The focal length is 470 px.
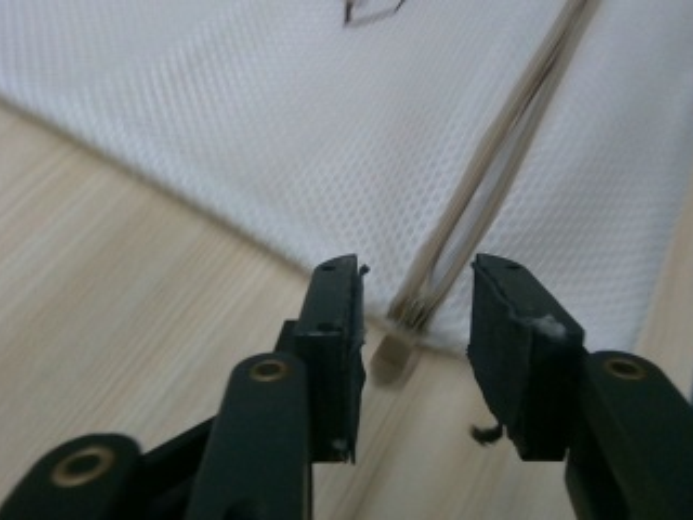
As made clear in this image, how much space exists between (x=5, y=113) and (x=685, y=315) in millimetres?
264

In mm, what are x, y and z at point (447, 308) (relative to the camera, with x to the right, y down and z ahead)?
(33, 16, 151)

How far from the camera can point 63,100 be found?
19.7 centimetres

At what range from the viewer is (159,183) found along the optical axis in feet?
0.59

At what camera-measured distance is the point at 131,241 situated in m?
0.17

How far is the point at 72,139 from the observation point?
18.9 centimetres

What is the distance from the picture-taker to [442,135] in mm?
186

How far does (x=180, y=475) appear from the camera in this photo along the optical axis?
0.215ft

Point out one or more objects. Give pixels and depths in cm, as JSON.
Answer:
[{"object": "thin tan zipper strip", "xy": [484, 183], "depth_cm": 17.2}]

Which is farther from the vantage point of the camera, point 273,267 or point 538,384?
point 273,267

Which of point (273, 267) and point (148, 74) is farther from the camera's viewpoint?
point (148, 74)

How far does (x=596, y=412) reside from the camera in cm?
6.2

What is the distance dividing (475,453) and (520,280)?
0.07 m

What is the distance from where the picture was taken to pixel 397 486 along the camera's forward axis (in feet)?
0.42

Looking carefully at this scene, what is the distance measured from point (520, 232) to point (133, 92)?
165mm

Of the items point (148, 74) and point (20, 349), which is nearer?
point (20, 349)

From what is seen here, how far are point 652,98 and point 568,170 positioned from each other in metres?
0.07

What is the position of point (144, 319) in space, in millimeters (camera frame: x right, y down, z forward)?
(-65, 19, 156)
